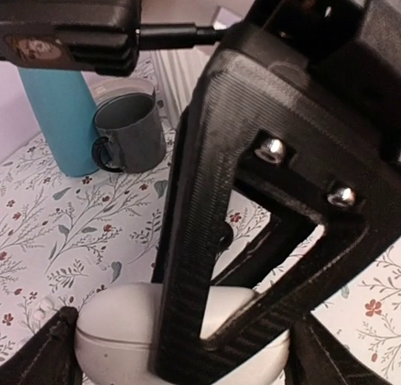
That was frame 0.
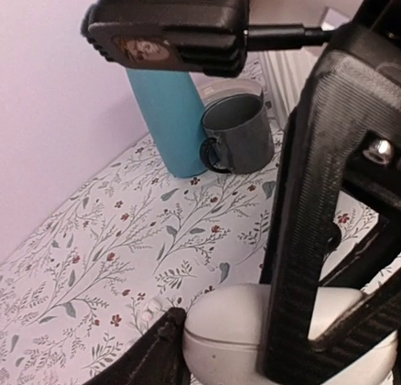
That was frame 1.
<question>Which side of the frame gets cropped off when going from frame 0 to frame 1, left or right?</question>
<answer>right</answer>
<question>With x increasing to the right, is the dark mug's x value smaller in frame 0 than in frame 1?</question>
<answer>yes</answer>
